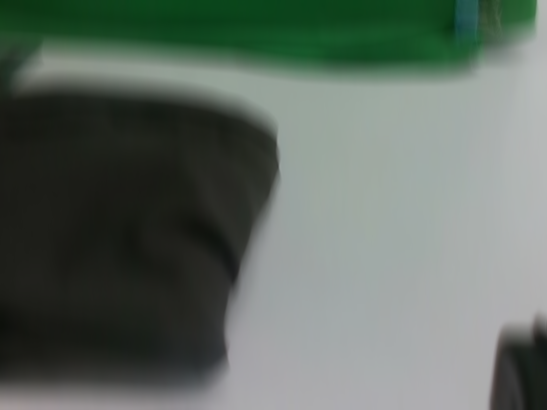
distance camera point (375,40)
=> 64.6 centimeters
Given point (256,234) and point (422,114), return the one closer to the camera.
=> point (256,234)
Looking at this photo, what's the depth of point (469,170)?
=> 47.0 centimeters
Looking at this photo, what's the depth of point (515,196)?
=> 44.4 centimeters
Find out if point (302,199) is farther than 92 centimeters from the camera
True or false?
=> false
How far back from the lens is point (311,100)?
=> 55.4 centimeters
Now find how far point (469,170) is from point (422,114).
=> 8.3 centimeters
